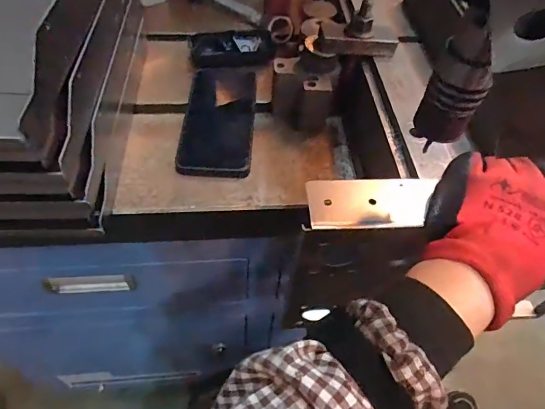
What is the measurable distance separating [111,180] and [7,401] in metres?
0.91

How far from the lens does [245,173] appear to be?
0.42 meters

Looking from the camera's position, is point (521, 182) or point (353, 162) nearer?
point (521, 182)

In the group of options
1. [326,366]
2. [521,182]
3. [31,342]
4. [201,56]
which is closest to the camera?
[326,366]

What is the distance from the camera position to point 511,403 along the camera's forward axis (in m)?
1.09

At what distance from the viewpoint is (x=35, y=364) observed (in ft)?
2.60

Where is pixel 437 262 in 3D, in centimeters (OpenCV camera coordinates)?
(10.6, 3.7, 26.1)

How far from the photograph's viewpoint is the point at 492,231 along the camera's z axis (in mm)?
270

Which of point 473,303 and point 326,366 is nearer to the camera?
point 326,366

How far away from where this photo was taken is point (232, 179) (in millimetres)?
420

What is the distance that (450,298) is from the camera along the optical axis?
24.3cm

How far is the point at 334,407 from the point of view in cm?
20.1

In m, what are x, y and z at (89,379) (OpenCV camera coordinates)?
(-0.381, 0.364, 0.842)

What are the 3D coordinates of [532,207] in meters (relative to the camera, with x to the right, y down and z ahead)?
(0.180, 0.002, 0.280)

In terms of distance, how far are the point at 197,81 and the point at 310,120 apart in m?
0.15

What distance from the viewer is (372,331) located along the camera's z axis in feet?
0.75

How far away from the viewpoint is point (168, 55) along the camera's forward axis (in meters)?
0.55

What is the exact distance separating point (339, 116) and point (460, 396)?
857 mm

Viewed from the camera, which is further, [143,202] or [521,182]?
[143,202]

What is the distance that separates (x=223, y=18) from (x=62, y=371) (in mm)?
736

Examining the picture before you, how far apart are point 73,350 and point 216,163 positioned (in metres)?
0.61

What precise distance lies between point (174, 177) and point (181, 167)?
14 mm

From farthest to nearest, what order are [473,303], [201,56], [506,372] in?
[506,372] > [201,56] > [473,303]
